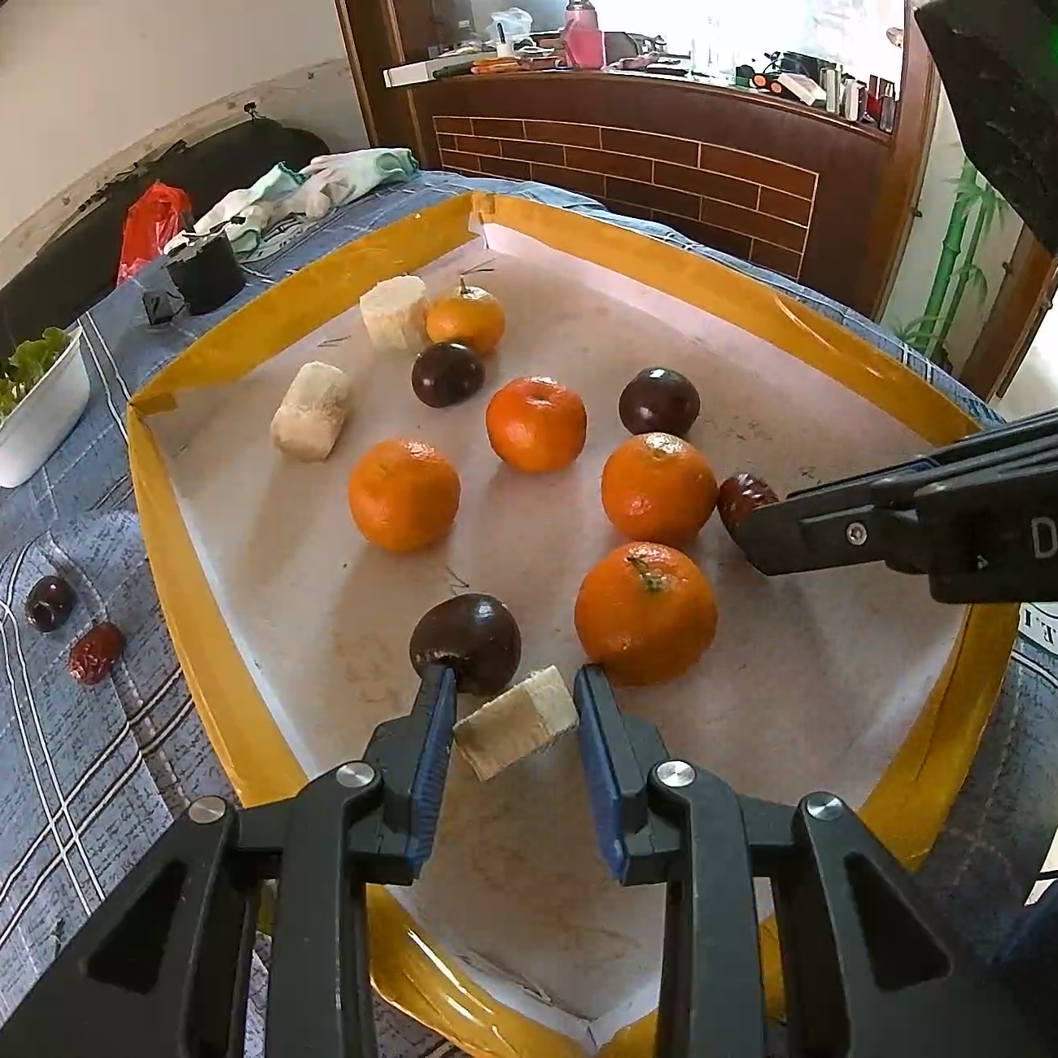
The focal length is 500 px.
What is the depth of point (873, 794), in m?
0.092
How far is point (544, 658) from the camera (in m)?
0.143
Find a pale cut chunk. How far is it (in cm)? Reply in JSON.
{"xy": [516, 723], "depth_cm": 10.7}
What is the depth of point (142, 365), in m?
0.278
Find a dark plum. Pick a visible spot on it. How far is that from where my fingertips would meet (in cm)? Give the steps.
Where the fingertips would meet: pixel (515, 678), depth: about 13.1 cm
Dark plum: pixel (467, 641), depth: about 12.6 cm
Forward = object depth - fingertip depth = 12.6 - 13.1 = -0.5 cm
Right of the fingertips: about -1.2 cm
Down from the fingertips: about -1.1 cm
Distance = sqrt(forward^2 + right^2 + down^2) = sqrt((-0.5)^2 + (-1.2)^2 + (-1.1)^2) = 1.7 cm
